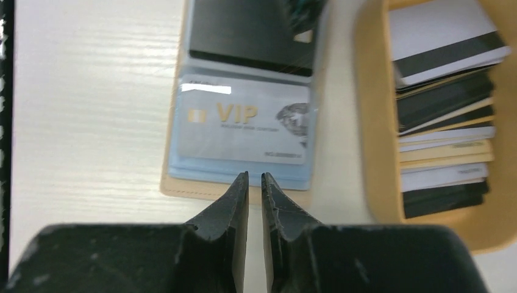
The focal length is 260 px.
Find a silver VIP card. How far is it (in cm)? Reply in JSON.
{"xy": [241, 119], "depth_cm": 17.6}
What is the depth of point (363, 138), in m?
0.193
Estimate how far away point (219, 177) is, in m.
0.179
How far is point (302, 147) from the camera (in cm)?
18.3
